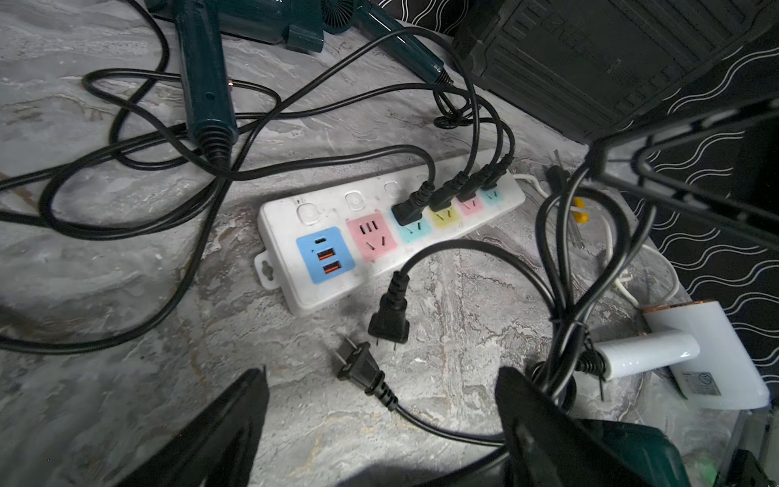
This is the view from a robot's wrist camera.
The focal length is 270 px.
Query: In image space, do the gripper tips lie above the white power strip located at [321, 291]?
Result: no
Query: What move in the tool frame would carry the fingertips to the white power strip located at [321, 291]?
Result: 42 mm left, then 29 mm down, then 84 mm forward
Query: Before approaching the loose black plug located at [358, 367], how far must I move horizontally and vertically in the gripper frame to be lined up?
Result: 17 mm left, then 74 mm down
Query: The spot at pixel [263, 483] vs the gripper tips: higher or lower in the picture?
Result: lower
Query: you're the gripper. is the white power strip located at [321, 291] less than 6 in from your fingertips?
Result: yes
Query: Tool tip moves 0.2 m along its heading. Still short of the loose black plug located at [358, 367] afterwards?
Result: no
